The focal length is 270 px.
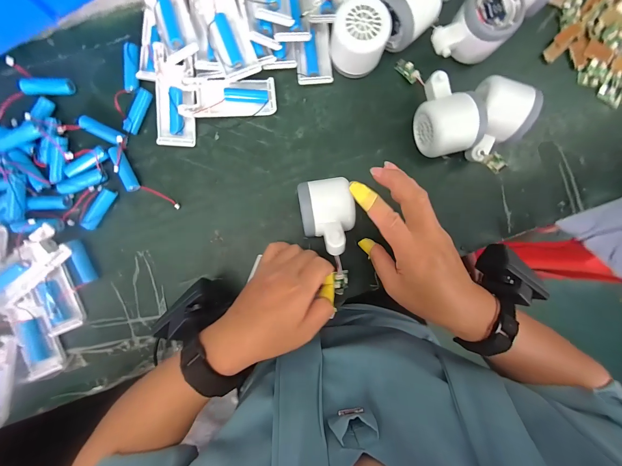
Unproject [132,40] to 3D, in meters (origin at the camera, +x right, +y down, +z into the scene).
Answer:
(-0.200, -0.216, 0.303)

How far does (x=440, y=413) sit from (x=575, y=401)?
11.5cm

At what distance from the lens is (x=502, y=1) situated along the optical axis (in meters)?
0.28

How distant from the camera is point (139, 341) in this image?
1.043 ft

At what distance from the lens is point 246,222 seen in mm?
324

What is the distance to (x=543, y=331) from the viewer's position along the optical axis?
0.29 metres

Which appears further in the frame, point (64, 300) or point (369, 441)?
point (64, 300)

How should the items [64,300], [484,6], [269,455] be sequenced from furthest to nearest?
[64,300]
[484,6]
[269,455]

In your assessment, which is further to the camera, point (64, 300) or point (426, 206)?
point (64, 300)

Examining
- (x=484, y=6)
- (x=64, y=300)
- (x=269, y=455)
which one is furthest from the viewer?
(x=64, y=300)

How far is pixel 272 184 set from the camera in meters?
0.32

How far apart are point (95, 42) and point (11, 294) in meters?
0.30

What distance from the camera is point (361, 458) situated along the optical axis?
226 mm

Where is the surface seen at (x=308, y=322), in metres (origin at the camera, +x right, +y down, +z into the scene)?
(-0.002, 0.083, 0.250)

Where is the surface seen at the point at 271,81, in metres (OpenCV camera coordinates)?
(-0.046, -0.175, 0.312)

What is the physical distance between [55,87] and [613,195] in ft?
2.17

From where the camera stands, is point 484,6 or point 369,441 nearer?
point 369,441

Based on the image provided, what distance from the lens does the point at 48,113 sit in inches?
11.97

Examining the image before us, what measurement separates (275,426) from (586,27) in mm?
554

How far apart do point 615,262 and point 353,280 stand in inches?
23.99

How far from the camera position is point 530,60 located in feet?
1.07

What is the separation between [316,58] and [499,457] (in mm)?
409

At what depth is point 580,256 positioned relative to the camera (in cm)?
66.2
